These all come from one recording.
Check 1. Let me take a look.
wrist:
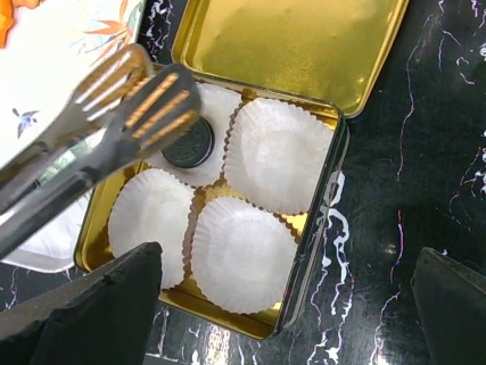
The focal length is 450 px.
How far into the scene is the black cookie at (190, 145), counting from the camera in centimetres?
36.8 centimetres
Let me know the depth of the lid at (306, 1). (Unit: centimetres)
36.6 centimetres
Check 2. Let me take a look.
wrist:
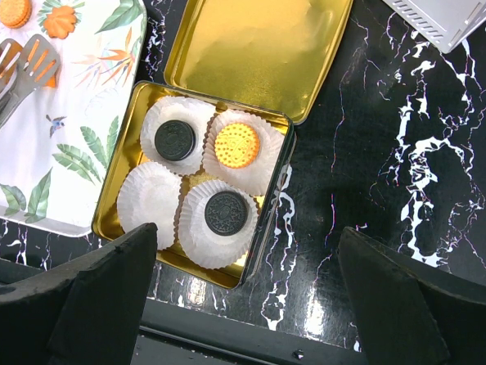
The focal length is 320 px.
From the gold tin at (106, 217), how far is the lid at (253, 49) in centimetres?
24.2 centimetres
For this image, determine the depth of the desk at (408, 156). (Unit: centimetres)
30.7 centimetres
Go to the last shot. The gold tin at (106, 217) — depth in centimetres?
34.4 centimetres
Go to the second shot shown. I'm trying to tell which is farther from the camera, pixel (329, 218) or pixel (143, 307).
pixel (329, 218)
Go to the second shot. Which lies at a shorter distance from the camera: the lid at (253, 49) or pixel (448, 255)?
pixel (448, 255)
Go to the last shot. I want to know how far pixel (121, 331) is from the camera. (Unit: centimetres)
10.8 centimetres
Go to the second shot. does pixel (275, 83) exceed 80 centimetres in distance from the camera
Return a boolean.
false
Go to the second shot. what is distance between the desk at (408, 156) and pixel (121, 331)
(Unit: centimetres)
29.3 centimetres
